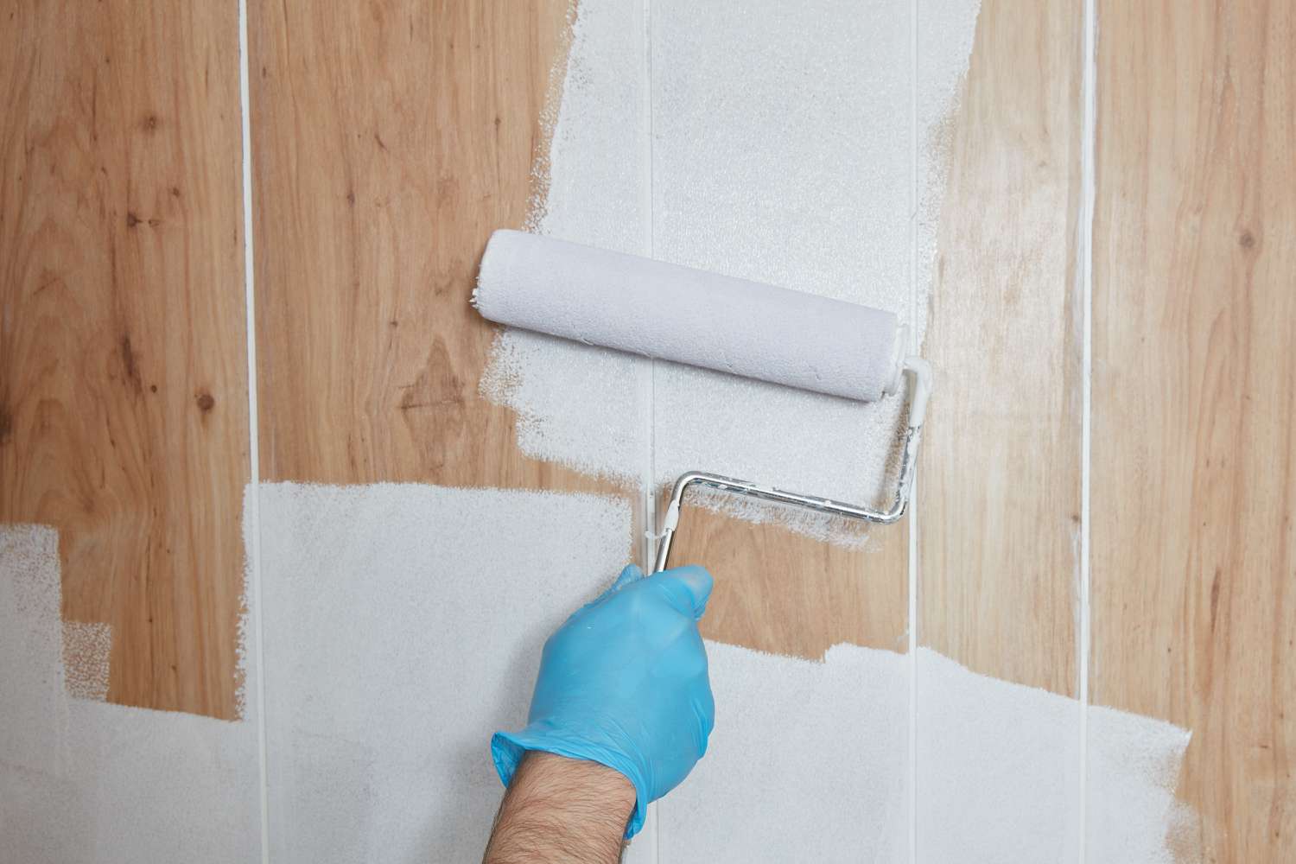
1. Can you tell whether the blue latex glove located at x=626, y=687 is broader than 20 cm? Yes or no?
No
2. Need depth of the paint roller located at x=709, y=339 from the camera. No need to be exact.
Depth: 59 cm.
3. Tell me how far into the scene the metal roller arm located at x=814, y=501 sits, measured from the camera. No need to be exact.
It's 60 cm away.
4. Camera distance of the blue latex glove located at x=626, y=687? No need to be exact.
Roughly 57 cm from the viewpoint.
